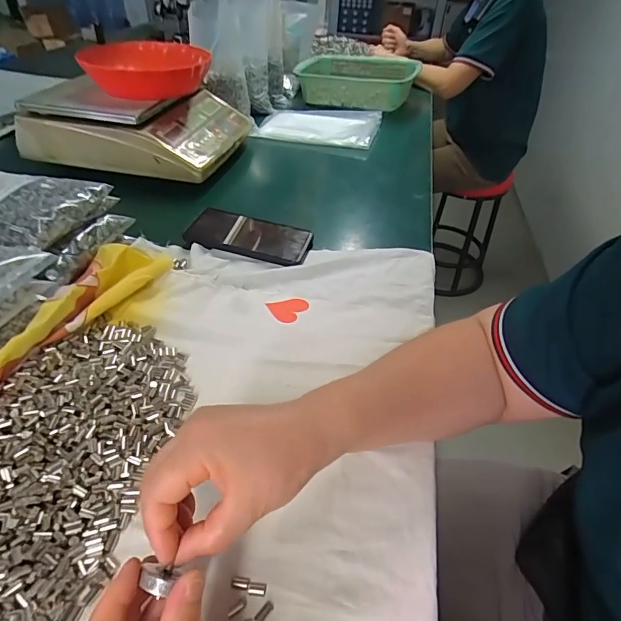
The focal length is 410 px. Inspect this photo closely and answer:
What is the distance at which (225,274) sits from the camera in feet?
1.627

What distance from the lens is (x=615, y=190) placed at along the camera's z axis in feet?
4.988

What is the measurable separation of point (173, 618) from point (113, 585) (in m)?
0.035

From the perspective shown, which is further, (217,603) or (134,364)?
(134,364)

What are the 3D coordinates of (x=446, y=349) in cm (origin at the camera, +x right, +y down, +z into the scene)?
(11.2, 3.2, 33.9)

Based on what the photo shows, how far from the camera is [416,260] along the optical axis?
54.0 centimetres

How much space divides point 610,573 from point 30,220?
0.530m

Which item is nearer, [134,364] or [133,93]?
[134,364]

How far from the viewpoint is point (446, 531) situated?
16.84 inches

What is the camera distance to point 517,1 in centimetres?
102.3

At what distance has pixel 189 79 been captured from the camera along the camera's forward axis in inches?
26.76

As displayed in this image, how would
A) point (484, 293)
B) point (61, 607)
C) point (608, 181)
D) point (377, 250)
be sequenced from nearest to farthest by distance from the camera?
point (61, 607) → point (377, 250) → point (608, 181) → point (484, 293)

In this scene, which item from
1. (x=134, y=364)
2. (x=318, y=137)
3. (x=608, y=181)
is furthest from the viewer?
(x=608, y=181)

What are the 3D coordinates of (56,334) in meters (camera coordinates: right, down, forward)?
(-0.243, 0.023, 0.394)

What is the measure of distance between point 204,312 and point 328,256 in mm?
179

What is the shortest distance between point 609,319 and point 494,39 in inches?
43.11

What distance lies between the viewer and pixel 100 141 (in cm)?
64.1

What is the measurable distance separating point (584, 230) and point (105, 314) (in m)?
1.750

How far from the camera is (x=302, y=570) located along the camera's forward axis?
272 millimetres

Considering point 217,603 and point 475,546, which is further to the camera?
point 475,546

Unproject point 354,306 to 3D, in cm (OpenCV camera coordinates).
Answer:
(5.0, -0.5, 46.8)

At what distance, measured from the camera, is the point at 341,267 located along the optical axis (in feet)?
1.705

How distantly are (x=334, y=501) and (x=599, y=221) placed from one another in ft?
5.731
